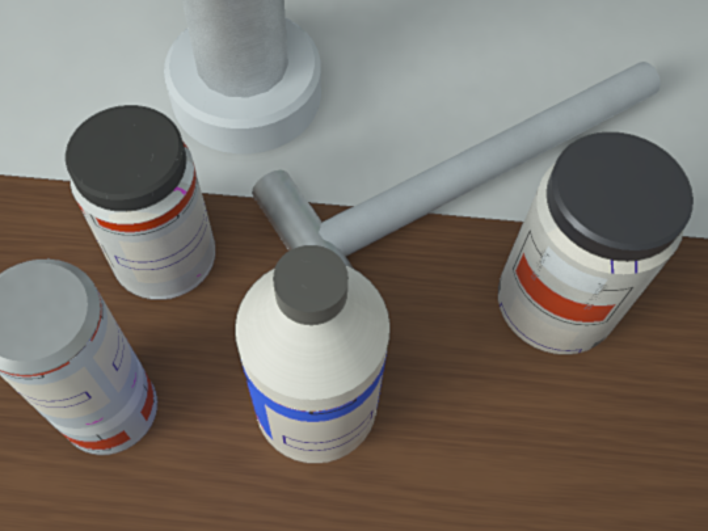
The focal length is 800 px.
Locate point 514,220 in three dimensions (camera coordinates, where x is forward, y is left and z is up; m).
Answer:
(0.516, -0.104, 0.029)

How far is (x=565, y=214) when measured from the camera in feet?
1.211

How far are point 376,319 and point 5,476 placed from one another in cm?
23.2

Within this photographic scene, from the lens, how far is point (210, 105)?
51.0 centimetres

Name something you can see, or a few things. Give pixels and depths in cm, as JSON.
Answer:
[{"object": "jar", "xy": [593, 240], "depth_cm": 36.4}, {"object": "bottle", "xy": [314, 354], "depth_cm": 33.1}, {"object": "can", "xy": [64, 354], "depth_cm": 32.4}]

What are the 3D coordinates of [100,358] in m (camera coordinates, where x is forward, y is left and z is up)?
(0.347, 0.110, -0.041)

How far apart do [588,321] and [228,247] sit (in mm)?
222

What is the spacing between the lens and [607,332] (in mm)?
454

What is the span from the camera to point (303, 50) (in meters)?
0.534

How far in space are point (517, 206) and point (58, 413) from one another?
0.308 m

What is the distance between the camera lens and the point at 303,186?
52.4 cm

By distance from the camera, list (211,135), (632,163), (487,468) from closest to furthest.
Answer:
(632,163), (487,468), (211,135)

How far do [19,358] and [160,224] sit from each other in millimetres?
111

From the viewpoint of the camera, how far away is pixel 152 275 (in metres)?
0.449

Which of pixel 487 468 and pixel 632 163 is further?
pixel 487 468

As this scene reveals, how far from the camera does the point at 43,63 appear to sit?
567mm

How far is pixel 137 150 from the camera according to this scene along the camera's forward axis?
39.6 cm
